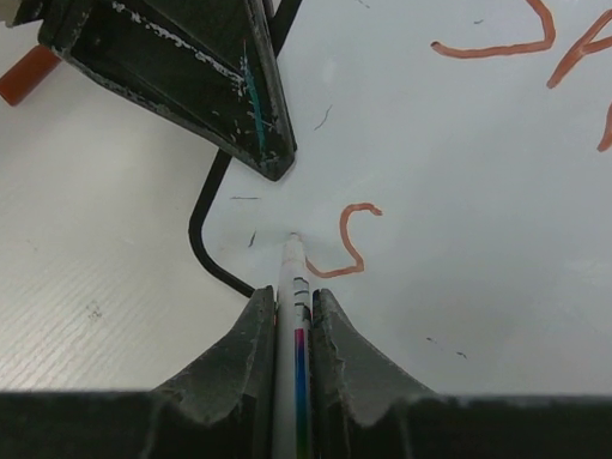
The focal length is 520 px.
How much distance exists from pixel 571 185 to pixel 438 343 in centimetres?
7.8

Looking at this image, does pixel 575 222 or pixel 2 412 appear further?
pixel 575 222

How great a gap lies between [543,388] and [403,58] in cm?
13.5

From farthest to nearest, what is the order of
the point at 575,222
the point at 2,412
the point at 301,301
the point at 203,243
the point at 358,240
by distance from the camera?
the point at 203,243 → the point at 358,240 → the point at 575,222 → the point at 301,301 → the point at 2,412

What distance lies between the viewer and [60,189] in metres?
0.24

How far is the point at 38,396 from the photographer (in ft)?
0.11

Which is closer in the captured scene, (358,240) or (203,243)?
(358,240)

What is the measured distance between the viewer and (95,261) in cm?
22.9

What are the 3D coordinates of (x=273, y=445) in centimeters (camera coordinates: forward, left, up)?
(9.5, 0.6, -4.0)

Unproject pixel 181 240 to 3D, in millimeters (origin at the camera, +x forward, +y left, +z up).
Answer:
(241, 58, -5)

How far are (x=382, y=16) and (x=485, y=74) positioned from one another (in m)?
0.04

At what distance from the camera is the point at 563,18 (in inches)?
5.72

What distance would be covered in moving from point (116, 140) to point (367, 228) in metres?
0.14

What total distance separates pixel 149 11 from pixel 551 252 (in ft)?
0.49

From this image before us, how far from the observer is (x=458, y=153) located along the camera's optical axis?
17.0 cm

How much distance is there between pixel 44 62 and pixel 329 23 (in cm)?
16.0

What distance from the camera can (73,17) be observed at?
0.15 meters

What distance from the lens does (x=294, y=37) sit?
0.558ft

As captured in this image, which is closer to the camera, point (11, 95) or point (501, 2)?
point (501, 2)

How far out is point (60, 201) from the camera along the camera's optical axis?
0.770 ft

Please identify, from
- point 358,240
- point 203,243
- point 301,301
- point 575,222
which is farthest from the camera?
point 203,243

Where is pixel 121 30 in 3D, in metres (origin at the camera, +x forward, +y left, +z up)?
(0.159, 0.057, 0.061)

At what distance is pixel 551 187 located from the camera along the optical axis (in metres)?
0.17
